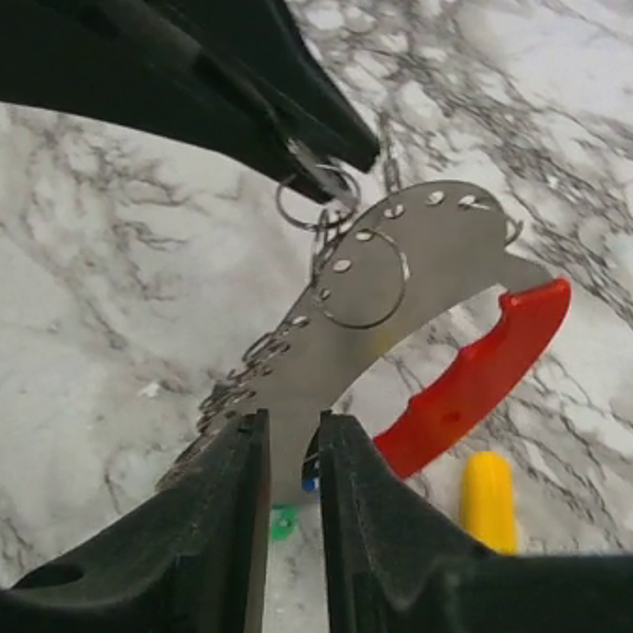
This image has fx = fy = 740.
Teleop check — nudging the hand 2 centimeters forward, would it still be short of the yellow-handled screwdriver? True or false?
True.
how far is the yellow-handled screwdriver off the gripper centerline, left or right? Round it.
Right 6 centimeters.
